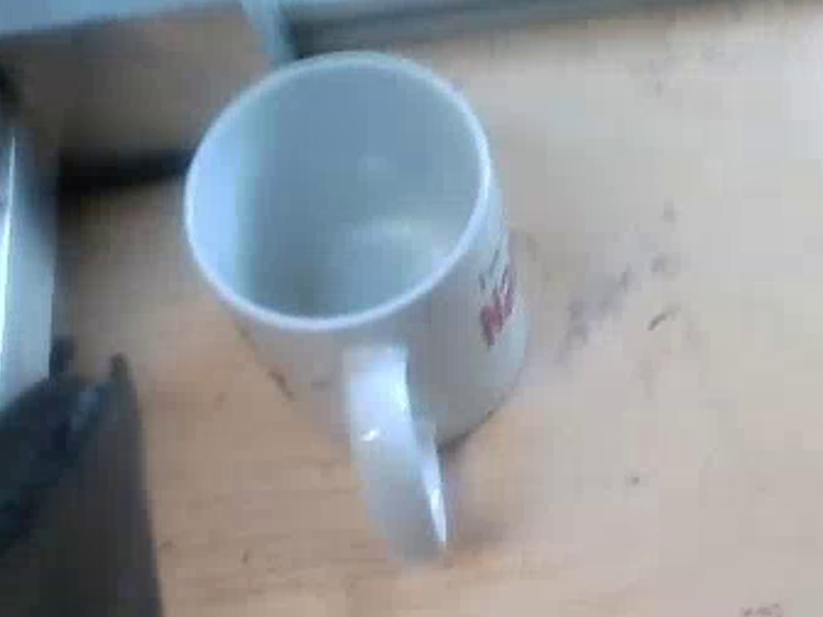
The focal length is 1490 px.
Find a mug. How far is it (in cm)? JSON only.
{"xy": [349, 248], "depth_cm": 45.7}
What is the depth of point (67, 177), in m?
0.500
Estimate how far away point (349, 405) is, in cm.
37.5
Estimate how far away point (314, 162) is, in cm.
43.2
